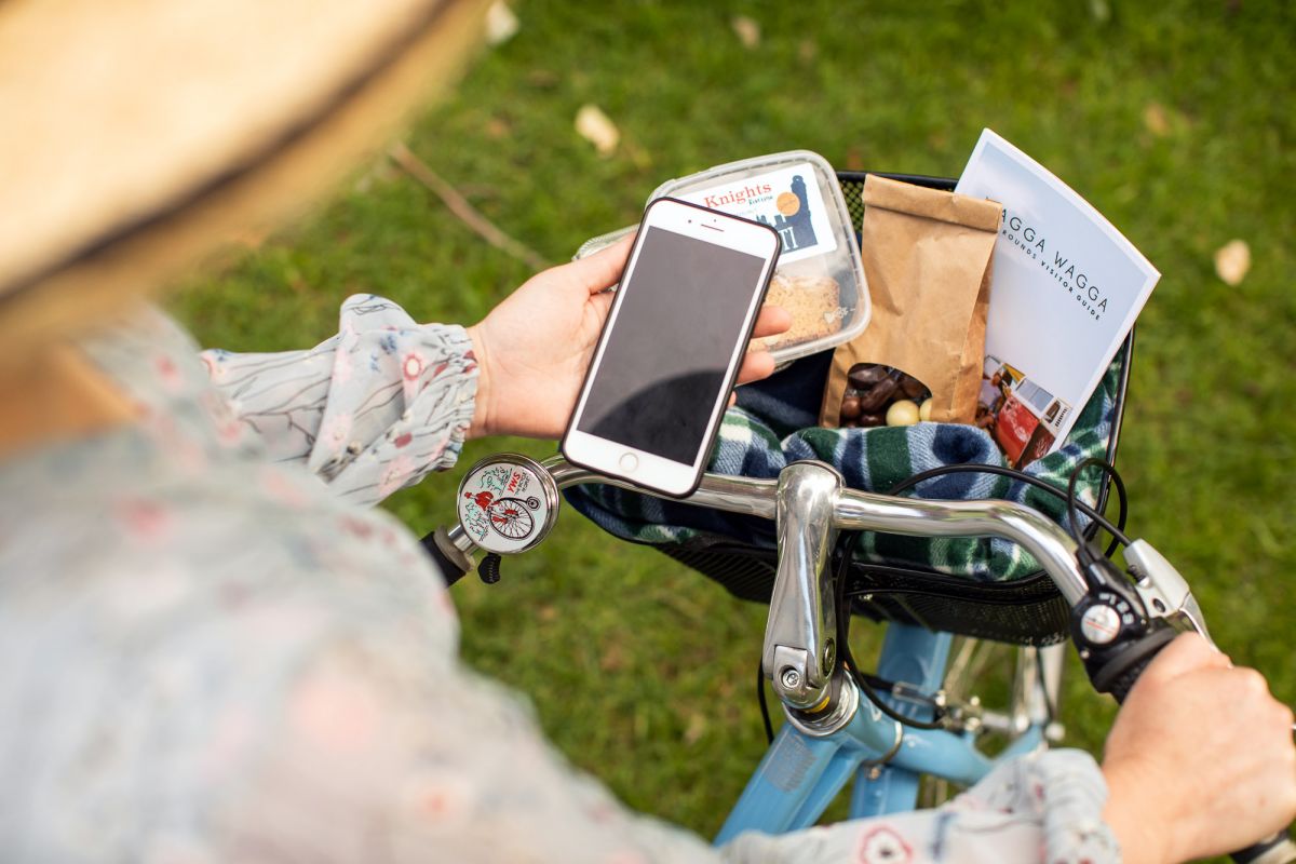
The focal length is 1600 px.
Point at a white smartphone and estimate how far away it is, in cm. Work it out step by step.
Location: (670, 346)
Edge pixels: (623, 478), (719, 214)
Span in pixels = sqrt((719 - 623)^2 + (478 - 214)^2) = 281 px
True span ≈ 15.8 cm
Depth = focal length * true span / span in pixels = 1600 * 15.8 / 281 = 90.0 cm
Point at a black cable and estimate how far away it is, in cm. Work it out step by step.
Location: (1038, 483)
Edge pixels: (895, 483), (1126, 509)
Span in pixels = sqrt((1126 - 895)^2 + (509 - 483)^2) = 232 px
True span ≈ 12.0 cm
Depth = focal length * true span / span in pixels = 1600 * 12.0 / 232 = 82.8 cm
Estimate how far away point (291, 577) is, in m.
0.605
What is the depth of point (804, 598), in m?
0.815
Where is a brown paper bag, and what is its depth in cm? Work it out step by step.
Location: (918, 307)
Edge pixels: (879, 423), (944, 193)
Span in pixels = sqrt((944 - 879)^2 + (423 - 193)^2) = 239 px
True span ≈ 13.8 cm
Depth = focal length * true span / span in pixels = 1600 * 13.8 / 239 = 92.4 cm
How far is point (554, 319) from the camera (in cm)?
96.5
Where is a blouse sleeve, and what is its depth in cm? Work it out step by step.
Location: (358, 400)
Edge pixels: (228, 402), (474, 394)
Span in pixels = sqrt((474 - 228)^2 + (402 - 394)^2) = 246 px
True span ≈ 13.4 cm
Depth = focal length * true span / span in pixels = 1600 * 13.4 / 246 = 87.2 cm
